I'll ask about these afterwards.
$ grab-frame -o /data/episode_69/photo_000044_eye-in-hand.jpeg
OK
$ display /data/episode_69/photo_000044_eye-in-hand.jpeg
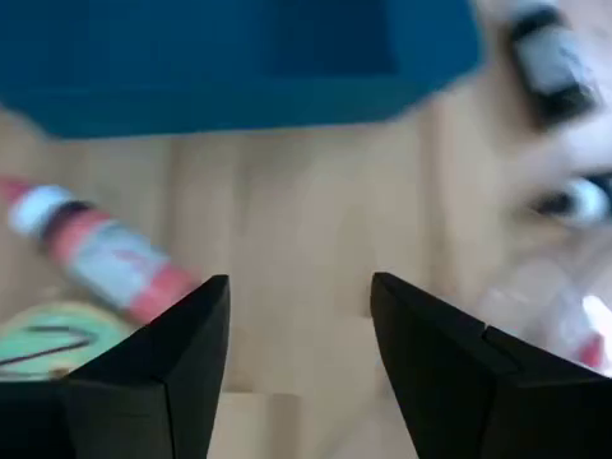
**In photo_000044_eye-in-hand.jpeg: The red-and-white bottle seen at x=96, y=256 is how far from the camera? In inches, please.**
7.4 inches

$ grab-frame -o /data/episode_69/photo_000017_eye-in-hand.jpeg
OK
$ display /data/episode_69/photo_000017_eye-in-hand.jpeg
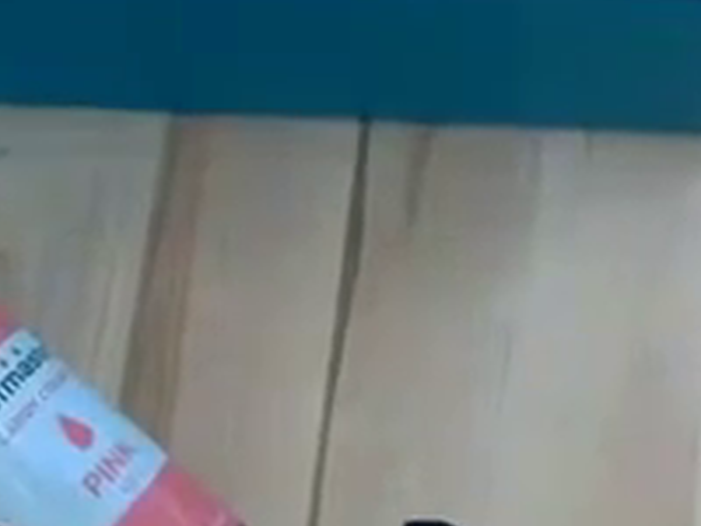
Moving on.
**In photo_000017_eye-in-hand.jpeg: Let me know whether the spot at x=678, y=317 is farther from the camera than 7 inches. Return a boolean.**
true

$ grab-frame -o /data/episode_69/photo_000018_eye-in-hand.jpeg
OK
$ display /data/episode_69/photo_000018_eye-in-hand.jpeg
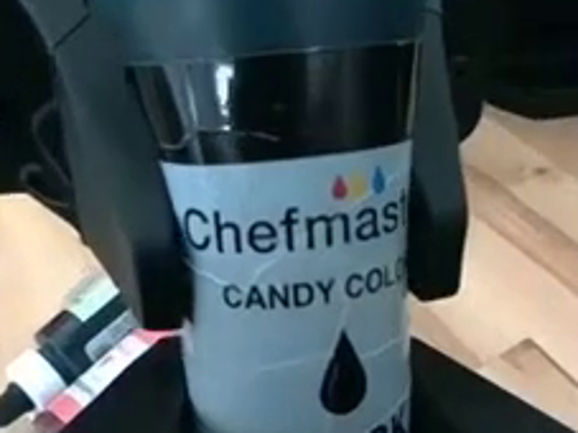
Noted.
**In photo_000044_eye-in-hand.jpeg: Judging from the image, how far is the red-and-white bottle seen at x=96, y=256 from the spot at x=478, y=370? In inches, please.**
6.9 inches

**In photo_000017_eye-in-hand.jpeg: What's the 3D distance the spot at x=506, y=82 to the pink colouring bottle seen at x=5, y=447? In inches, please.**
5.0 inches

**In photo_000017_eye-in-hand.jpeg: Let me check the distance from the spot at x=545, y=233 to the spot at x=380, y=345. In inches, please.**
1.9 inches

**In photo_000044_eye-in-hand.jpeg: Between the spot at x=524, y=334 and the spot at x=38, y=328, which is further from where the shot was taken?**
the spot at x=524, y=334

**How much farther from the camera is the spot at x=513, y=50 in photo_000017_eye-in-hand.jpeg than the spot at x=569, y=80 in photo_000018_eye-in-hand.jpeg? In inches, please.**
2.5 inches

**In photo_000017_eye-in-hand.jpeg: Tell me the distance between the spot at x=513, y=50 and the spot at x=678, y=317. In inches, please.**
3.3 inches

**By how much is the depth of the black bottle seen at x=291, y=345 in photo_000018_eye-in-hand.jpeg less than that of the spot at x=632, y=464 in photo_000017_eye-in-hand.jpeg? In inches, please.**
7.3 inches

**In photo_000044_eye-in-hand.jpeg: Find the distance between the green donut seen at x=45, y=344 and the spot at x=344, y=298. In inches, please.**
6.2 inches

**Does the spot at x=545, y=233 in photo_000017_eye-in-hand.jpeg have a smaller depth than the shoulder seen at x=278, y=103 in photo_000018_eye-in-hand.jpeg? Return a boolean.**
false

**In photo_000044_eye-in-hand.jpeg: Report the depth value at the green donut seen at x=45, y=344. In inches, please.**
7.1 inches

